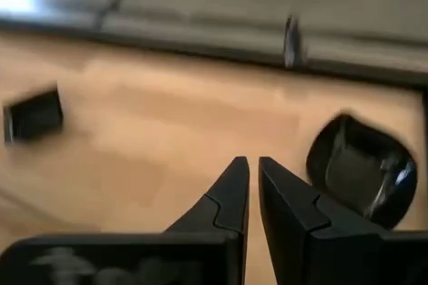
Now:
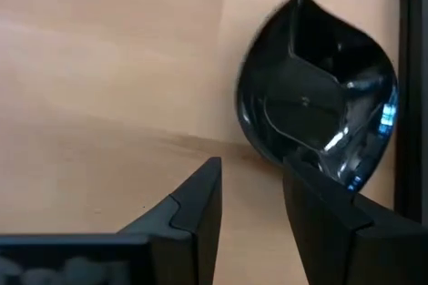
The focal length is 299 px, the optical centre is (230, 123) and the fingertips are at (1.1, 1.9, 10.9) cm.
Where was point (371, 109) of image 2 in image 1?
[392, 181]
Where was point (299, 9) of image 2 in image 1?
[345, 122]
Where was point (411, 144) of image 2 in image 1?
out of view
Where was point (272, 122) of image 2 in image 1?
[329, 183]
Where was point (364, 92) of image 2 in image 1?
[387, 171]
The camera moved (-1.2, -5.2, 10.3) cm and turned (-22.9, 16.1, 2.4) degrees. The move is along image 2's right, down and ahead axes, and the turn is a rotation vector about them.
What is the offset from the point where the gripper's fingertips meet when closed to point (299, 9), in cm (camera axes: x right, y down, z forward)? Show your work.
In image 1: (345, 122)
Lens distortion: small
Without the rotation = (345, 122) rotated by (22.9, -16.1, -2.4) degrees = (258, -4)
Parallax in x = 258 - 299 = -41 px
Pixels from centre = 258 - 230 = 28 px
Depth = (focal length * move right - pixels from centre * move ahead) / parallax = (299 * (-1.2) - 28 * 10.3) / (-41) = (-358.8 - 288.4) / (-41) = -647.2 / (-41) = 15.8 cm
Right of the camera = (x - centre x) * depth / focal length = (299 - 230) * 15.8 / 299 = 3.6 cm
Down from the camera = (y - centre y) * depth / focal length = (9 - 123) * 15.8 / 299 = -6.0 cm
From the fingertips = (right, down, depth) - fingertips = (3.6, -6.0, 15.8) - (1.1, 1.9, 10.9) = (2.5, -7.9, 4.9) cm
Would the fingertips close on that exact spot? no
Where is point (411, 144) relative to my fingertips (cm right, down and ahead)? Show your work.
In image 1: out of view, so can't triangulate
Estimated depth ~ 16.8 cm
Right of the camera = (x - centre x) * depth / focal length = (411 - 230) * 16.8 / 299 = 10.2 cm
Down from the camera = (y - centre y) * depth / focal length = (144 - 123) * 16.8 / 299 = 1.2 cm
From the fingertips = (right, down, depth) - fingertips = (10.2, 1.2, 16.8) - (1.1, 1.9, 10.9) = (9.1, -0.7, 5.9) cm
Would the fingertips close on that exact spot? no
